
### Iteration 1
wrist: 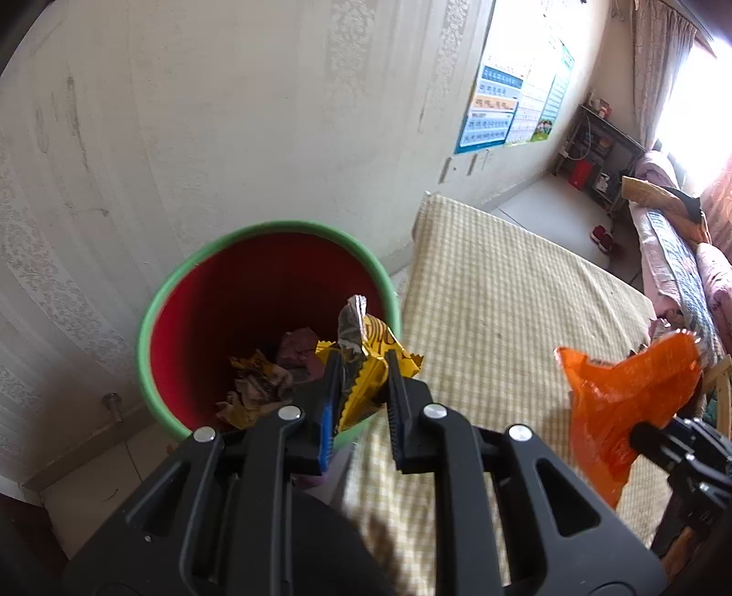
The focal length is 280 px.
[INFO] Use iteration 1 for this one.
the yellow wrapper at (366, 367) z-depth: 0.109m

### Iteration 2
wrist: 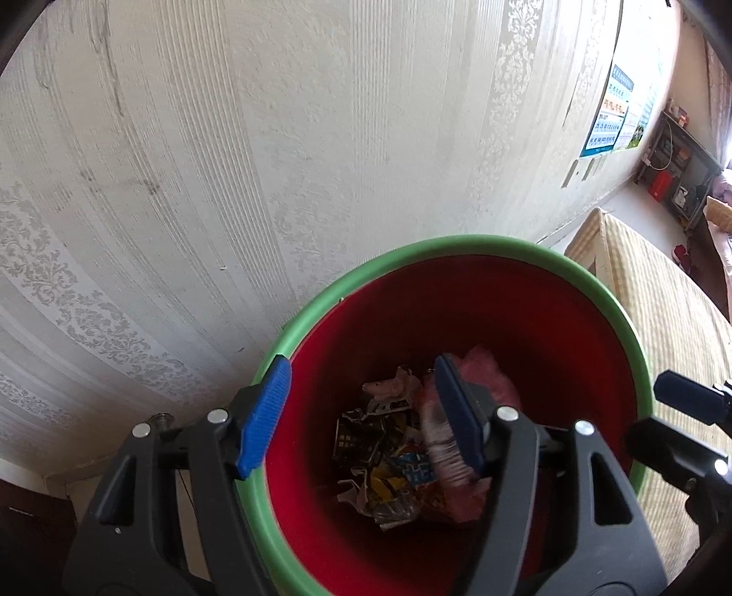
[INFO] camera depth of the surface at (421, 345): 0.246m
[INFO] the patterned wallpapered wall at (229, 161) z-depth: 0.174m
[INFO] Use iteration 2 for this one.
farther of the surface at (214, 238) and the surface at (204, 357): the surface at (204, 357)
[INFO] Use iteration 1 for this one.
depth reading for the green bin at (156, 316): 0.219m
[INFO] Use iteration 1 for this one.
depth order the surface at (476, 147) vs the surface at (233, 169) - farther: the surface at (476, 147)
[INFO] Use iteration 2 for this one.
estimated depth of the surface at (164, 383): 0.312m
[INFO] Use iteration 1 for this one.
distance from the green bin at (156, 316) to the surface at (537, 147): 1.710m
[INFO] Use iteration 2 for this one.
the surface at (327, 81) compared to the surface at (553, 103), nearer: the surface at (327, 81)
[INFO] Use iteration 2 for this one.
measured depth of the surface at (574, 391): 0.157m
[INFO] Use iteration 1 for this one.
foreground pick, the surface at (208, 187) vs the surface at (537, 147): the surface at (208, 187)
